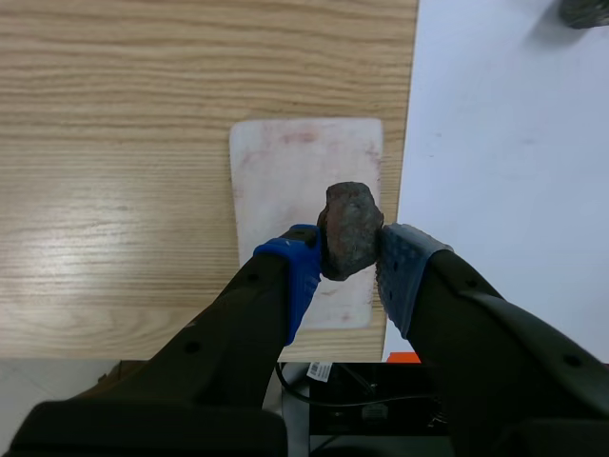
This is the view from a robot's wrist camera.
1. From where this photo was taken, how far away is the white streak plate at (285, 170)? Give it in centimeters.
around 15.1 centimeters
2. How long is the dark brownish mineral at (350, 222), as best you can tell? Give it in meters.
around 0.032 meters
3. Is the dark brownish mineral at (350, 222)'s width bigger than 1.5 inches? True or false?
false
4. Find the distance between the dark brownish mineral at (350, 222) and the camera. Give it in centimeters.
around 12.6 centimeters
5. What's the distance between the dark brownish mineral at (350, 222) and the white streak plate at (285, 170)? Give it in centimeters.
around 4.1 centimeters
